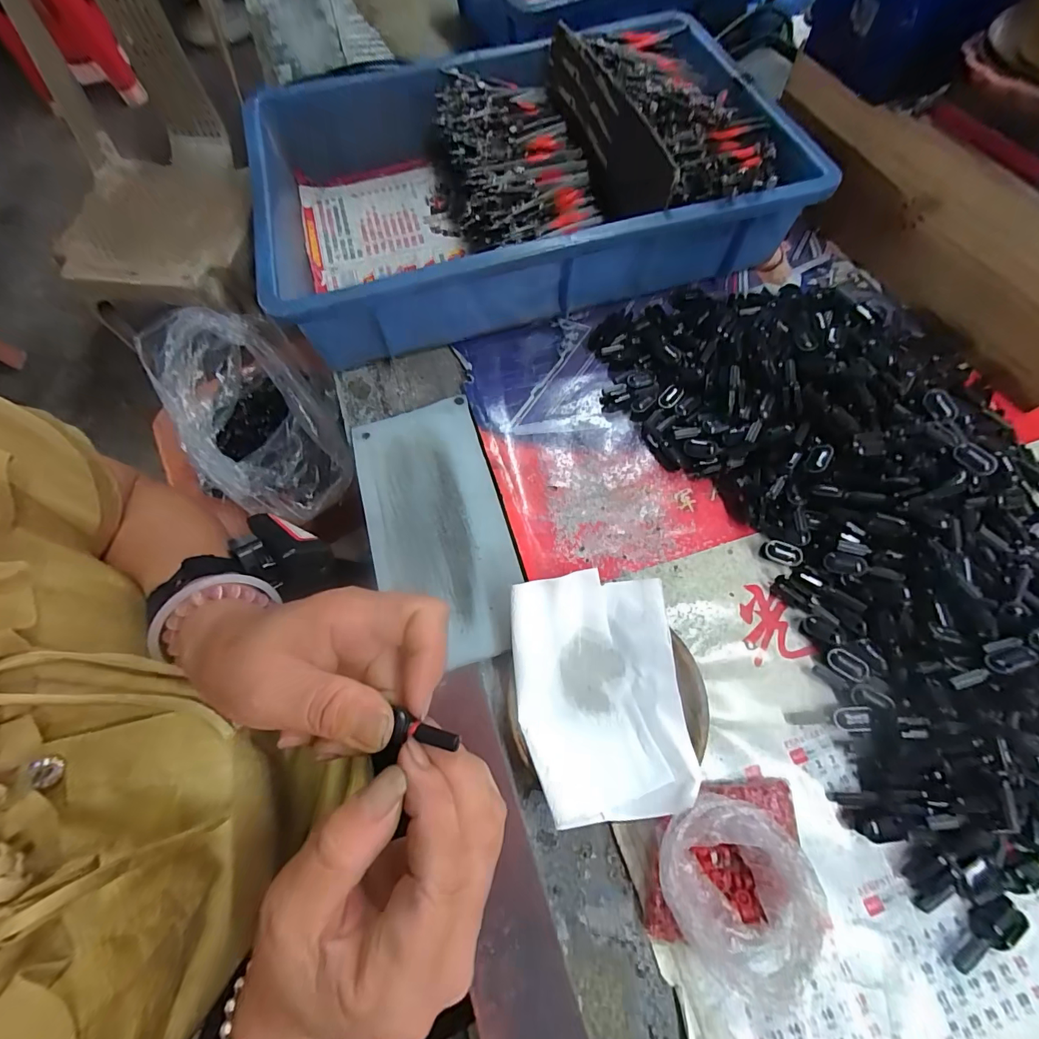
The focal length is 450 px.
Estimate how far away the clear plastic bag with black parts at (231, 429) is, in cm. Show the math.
Edge pixels: (194, 307), (303, 525)
True size: about 25.8 cm
Apparent size = sqrt((303 - 194)^2 + (525 - 307)^2) = 244 px
Depth = focal length * true size / apparent size = 450 * 25.8 / 244 = 47.6 cm
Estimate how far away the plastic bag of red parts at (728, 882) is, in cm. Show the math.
Edge pixels: (755, 779), (757, 1007)
True size: about 11.1 cm
Apparent size = sqrt((757 - 755)^2 + (1007 - 779)^2) = 228 px
Depth = focal length * true size / apparent size = 450 * 11.1 / 228 = 21.9 cm
